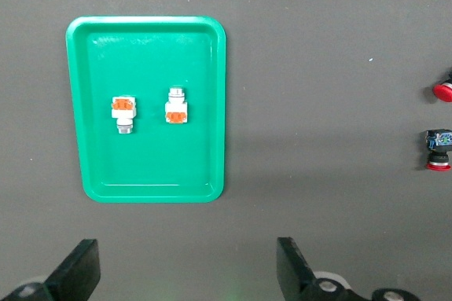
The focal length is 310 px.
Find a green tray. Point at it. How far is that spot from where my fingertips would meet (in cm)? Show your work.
Where the fingertips would meet: at (189, 258), depth: about 16.4 cm
Green tray: at (135, 56), depth: about 53.4 cm
Forward = object depth - fingertip depth = 53.4 - 16.4 = 37.0 cm
Right of the fingertips: about -11.7 cm
Down from the fingertips: about -21.4 cm
Total distance = sqrt(forward^2 + right^2 + down^2) = sqrt(37.0^2 + (-11.7)^2 + (-21.4)^2) = 44.3 cm
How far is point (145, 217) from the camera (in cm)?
61.9
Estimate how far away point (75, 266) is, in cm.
12.5
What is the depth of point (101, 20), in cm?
49.6
